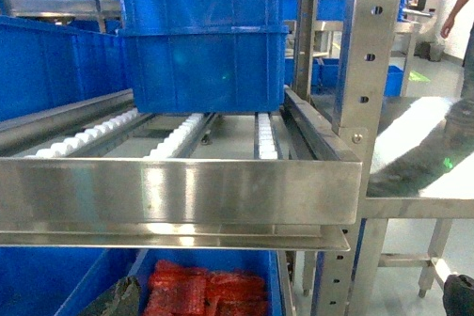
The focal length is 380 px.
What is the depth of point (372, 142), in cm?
49.0
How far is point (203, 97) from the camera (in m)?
0.81
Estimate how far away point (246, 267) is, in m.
1.03
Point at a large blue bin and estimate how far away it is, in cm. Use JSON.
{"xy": [162, 4], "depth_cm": 74.3}
